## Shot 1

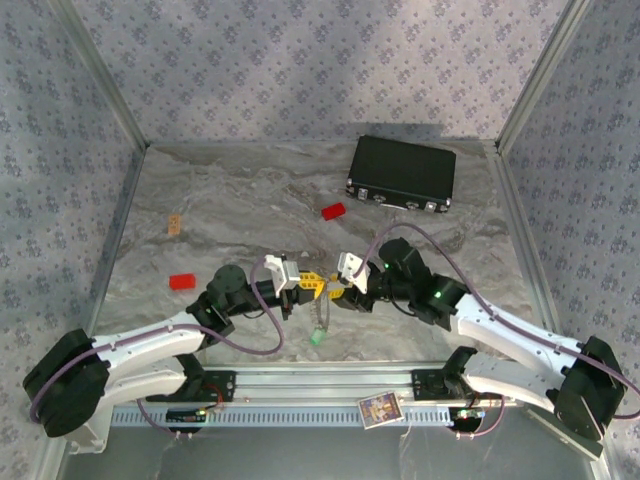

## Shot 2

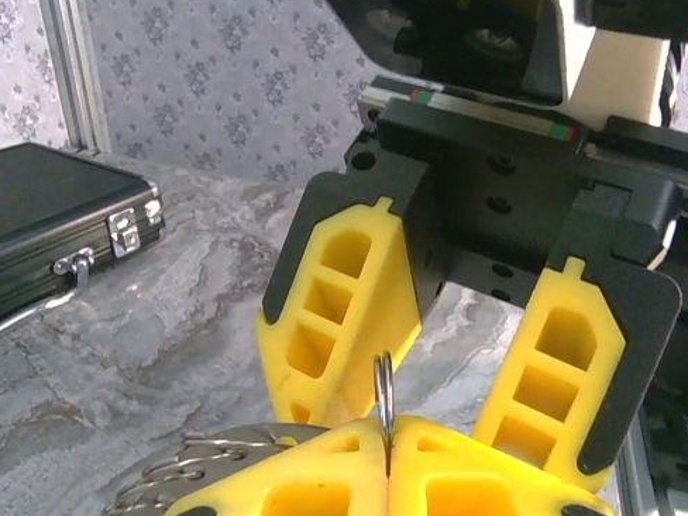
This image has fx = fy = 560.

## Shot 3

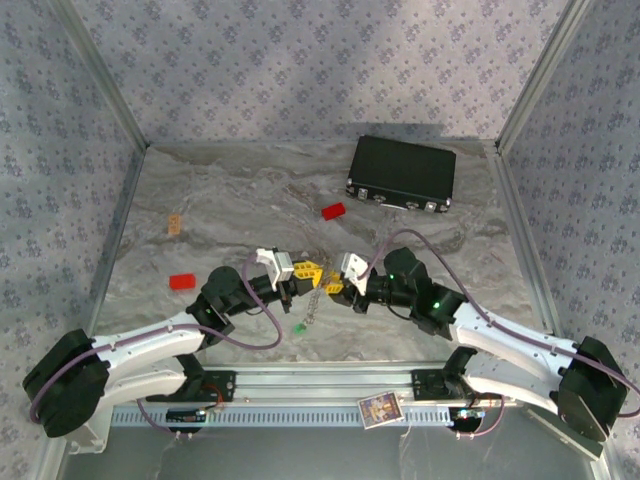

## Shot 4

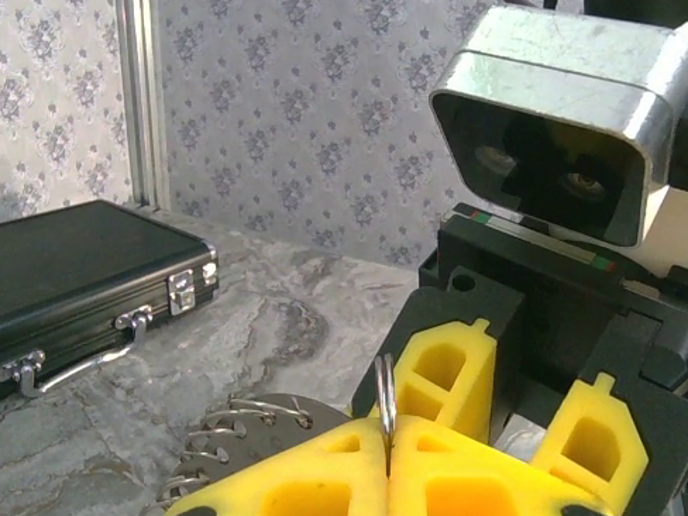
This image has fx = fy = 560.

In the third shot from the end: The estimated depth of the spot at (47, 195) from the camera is 49 centimeters.
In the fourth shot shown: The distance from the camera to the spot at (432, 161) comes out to 72 centimeters.
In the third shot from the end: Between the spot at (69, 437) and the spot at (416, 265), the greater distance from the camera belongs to the spot at (69, 437).
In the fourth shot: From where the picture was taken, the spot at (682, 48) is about 8 centimeters away.
